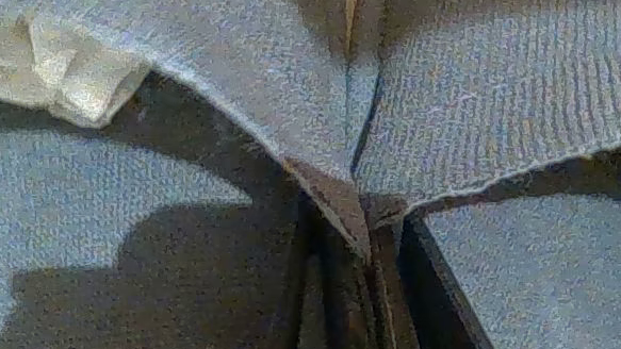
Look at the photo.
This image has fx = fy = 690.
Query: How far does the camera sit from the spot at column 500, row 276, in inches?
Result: 6 inches
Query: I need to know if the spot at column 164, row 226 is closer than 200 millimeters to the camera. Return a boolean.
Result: true
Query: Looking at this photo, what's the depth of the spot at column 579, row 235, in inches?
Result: 6 inches
